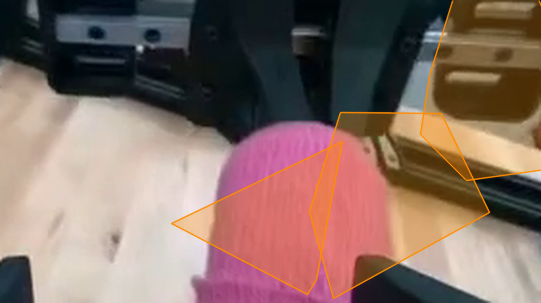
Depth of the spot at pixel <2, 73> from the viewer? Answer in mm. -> 614 millimetres
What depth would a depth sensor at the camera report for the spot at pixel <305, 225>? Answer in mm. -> 135 millimetres
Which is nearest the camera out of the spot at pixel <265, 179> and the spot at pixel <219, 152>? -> the spot at pixel <265, 179>
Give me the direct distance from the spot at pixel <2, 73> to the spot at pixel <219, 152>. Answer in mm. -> 244 millimetres
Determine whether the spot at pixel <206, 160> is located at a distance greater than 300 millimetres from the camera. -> yes
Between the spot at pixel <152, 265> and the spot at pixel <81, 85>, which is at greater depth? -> the spot at pixel <152, 265>
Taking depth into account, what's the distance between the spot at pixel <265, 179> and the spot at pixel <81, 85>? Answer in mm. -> 111 millimetres
